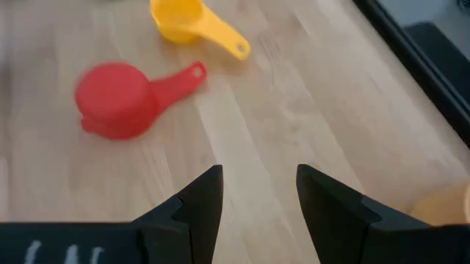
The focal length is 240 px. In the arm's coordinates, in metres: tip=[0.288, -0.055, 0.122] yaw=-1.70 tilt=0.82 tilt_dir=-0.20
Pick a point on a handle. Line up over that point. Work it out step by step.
Handle: pixel (173, 87)
Spot straight below the gripper: (236, 214)
Gap right in the picture ~ -0.074 m
Gap up in the picture ~ 0.136 m
Picture right, in the arm's axes = (cos(yaw), sin(yaw)) = (cos(-1.70), sin(-1.70)) = (-0.129, -0.992)
Picture up, in the arm's axes = (-sin(yaw), cos(yaw)) = (0.992, -0.129)
Move = gap right * picture right + gap up * picture up = -0.074 * (-0.129, -0.992) + 0.136 * (0.992, -0.129) = (0.144, 0.056) m
Target = tip + move = (0.288, -0.055) + (0.144, 0.056) = (0.432, 0.001) m
Distance to move = sqrt(0.144**2 + 0.056**2) = 0.155 m
Lined up already (within 0.02 m)? 0.155 >= 0.02, so no
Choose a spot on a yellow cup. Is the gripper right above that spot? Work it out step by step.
Yellow cup: pixel (186, 20)
Spot straight below the gripper: (236, 214)
Gap right in the picture ~ -0.067 m
Gap up in the picture ~ 0.231 m
Picture right, in the arm's axes = (cos(yaw), sin(yaw)) = (cos(-1.70), sin(-1.70)) = (-0.129, -0.992)
Picture up, in the arm's axes = (-sin(yaw), cos(yaw)) = (0.992, -0.129)
Move = gap right * picture right + gap up * picture up = -0.067 * (-0.129, -0.992) + 0.231 * (0.992, -0.129) = (0.238, 0.037) m
Target = tip + move = (0.288, -0.055) + (0.238, 0.037) = (0.526, -0.018) m
Distance to move = sqrt(0.238**2 + 0.037**2) = 0.241 m
Lined up (within 0.02 m)? 0.241 >= 0.02, so no
